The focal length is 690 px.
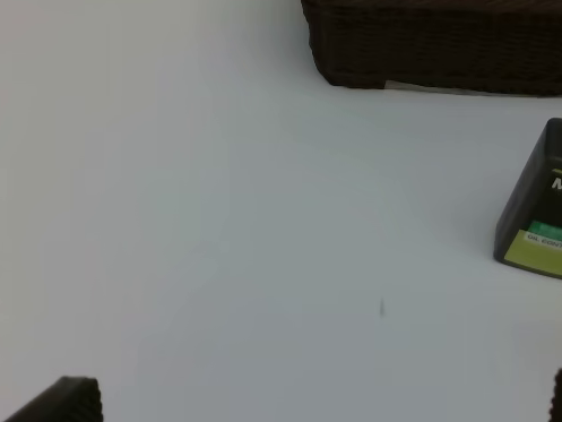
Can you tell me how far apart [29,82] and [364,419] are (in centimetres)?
37.5

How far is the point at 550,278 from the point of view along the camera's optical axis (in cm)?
45.8

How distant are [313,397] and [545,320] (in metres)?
0.160

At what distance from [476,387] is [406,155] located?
0.192 m

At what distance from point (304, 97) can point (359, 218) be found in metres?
0.132

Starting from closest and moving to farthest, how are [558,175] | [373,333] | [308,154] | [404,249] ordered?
[558,175] → [373,333] → [404,249] → [308,154]

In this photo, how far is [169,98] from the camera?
55.7 centimetres

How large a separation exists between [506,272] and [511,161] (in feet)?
0.349

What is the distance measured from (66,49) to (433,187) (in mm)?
328

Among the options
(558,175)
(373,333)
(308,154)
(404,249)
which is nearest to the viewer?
(558,175)

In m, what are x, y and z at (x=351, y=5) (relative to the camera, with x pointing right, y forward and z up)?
(0.048, 0.469, 0.140)

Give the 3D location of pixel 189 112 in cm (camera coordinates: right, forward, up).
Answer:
(-7.2, 54.8, 7.8)

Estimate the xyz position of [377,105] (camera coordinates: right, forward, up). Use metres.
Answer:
(0.079, 0.562, 0.086)

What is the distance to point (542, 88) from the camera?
55.0 cm

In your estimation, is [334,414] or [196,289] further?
[196,289]

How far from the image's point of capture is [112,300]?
1.420 feet

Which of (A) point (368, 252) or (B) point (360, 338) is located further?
(A) point (368, 252)

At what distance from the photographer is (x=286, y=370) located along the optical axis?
406 millimetres

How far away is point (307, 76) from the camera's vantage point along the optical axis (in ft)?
1.912

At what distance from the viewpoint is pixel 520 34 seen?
1.616 ft

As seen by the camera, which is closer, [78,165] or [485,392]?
[485,392]

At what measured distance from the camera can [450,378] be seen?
0.408m

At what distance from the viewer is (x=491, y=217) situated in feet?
1.611
